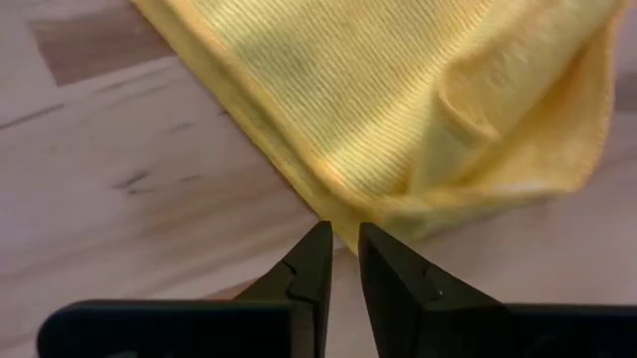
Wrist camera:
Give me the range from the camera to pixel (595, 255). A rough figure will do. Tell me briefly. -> Somewhere near 151 mm.
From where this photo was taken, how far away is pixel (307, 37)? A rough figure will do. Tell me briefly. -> About 114 mm from the camera.
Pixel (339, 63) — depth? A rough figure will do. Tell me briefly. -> The depth is 117 mm.
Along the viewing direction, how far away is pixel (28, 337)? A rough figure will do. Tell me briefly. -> 115 mm or so.
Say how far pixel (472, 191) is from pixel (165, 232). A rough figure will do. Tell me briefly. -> Estimated: 114 mm.
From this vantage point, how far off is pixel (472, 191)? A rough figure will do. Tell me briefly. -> It's about 119 mm away.
